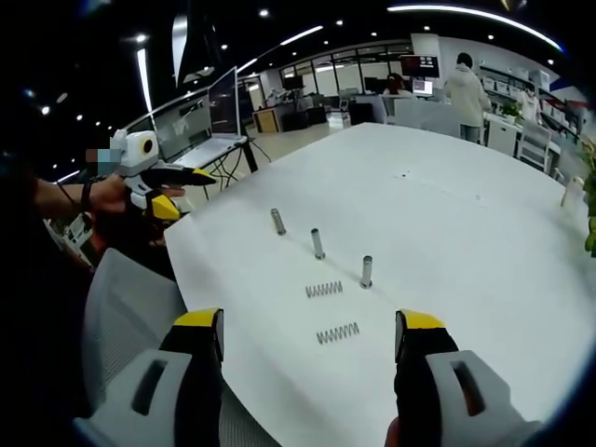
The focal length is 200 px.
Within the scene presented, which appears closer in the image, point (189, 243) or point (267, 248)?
point (267, 248)

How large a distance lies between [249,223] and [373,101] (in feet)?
14.733

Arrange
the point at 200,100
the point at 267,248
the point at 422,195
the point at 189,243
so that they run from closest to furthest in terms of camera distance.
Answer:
the point at 267,248, the point at 422,195, the point at 189,243, the point at 200,100

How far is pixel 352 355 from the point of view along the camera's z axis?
0.195 metres

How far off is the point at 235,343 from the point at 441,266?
33.0cm

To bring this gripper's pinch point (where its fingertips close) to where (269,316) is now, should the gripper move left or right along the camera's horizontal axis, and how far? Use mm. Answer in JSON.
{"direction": "left", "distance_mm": 56}

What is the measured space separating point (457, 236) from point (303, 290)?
0.969 feet

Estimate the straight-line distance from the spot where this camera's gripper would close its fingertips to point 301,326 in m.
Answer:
0.133

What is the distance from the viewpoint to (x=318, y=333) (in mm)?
226

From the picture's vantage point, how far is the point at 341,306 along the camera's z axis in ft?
0.821

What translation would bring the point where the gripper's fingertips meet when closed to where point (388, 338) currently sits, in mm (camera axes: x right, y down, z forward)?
(97, 74, 74)

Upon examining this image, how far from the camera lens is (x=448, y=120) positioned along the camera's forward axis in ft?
2.802

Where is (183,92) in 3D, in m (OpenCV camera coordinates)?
(-3.681, -4.082, 4.017)

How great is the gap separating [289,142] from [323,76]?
3170 mm

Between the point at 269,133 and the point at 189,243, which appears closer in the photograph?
the point at 189,243

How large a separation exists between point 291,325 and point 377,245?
0.191 metres

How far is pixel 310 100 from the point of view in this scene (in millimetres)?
4570

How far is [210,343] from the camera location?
62 mm

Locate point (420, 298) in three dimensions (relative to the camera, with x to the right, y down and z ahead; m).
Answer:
(0.158, 0.097, 0.227)

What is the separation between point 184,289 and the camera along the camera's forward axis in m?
0.325

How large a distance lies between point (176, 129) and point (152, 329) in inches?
248.94

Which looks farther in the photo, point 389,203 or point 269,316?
point 389,203

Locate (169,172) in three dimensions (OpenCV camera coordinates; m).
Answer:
(-0.235, -0.096, 0.272)

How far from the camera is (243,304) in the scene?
28.1cm

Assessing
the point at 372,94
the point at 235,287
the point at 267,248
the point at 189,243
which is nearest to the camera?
the point at 235,287

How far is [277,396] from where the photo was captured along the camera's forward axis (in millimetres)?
167

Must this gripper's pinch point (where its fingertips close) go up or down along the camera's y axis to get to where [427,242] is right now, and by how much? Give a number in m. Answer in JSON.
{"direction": "up", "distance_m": 0.036}
